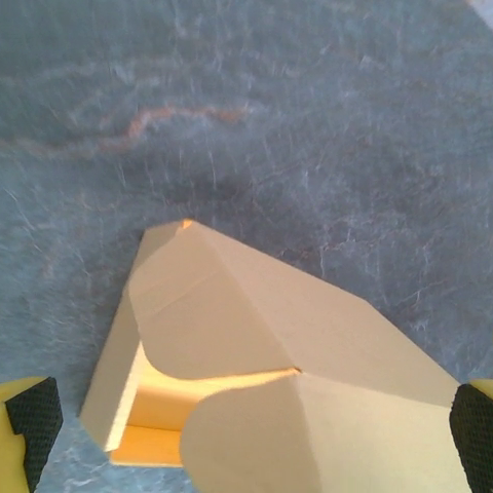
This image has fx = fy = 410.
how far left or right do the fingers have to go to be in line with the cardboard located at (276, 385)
right by 0.005 m

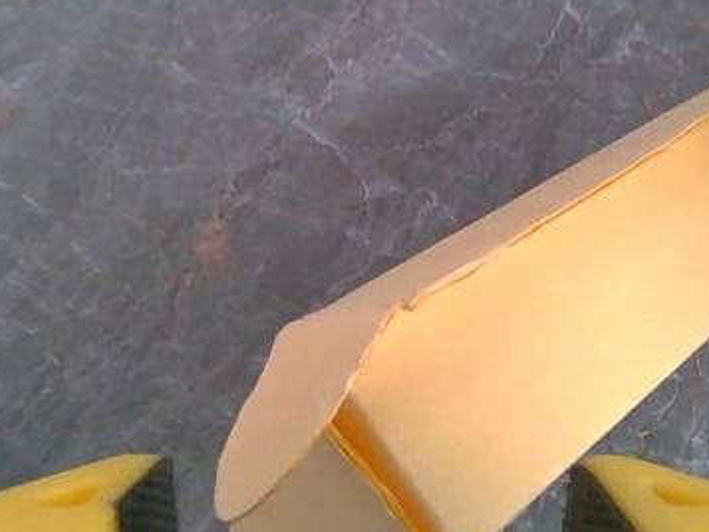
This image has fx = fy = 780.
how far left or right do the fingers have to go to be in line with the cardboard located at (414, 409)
right by 0.006 m

